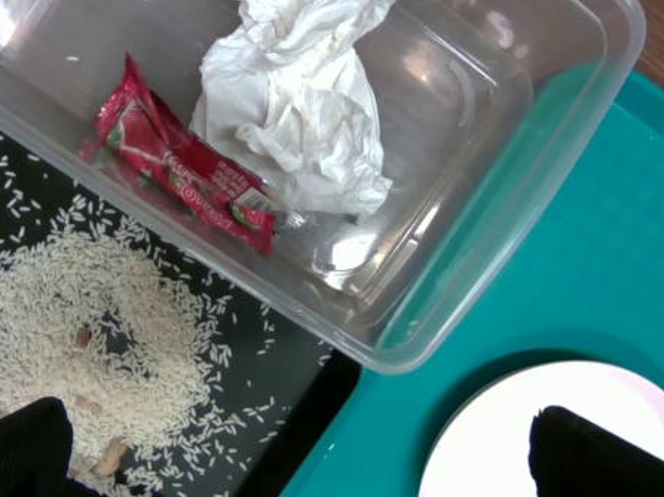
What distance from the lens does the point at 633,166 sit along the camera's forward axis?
313 mm

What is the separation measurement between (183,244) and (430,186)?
16.6 cm

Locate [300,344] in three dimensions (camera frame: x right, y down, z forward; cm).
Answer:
(-2.0, 6.0, 29.9)

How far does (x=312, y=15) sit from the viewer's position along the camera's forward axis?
21.9cm

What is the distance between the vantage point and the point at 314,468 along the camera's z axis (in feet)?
1.000

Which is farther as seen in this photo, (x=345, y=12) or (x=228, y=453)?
(x=228, y=453)

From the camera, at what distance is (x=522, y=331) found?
314 mm

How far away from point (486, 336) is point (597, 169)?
12.5cm

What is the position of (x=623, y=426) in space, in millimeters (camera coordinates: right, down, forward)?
(189, 116, 321)

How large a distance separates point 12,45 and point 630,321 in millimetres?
411

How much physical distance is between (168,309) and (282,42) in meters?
0.165

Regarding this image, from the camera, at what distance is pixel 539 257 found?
311 mm

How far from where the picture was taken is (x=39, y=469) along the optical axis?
3.20 inches

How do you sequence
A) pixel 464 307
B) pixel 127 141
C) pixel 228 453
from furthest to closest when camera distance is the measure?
pixel 228 453, pixel 127 141, pixel 464 307

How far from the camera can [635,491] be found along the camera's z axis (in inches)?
2.73

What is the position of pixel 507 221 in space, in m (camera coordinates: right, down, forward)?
(0.074, -0.011, 0.210)

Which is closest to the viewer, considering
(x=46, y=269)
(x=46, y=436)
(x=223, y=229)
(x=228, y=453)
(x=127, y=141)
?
(x=46, y=436)

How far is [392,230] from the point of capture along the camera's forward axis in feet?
0.982

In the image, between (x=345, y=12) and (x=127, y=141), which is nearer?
(x=345, y=12)

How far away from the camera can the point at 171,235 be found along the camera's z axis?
0.618ft

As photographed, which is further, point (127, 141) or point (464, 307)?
point (127, 141)

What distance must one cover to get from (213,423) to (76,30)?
245 millimetres

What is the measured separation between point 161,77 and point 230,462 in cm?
23.7
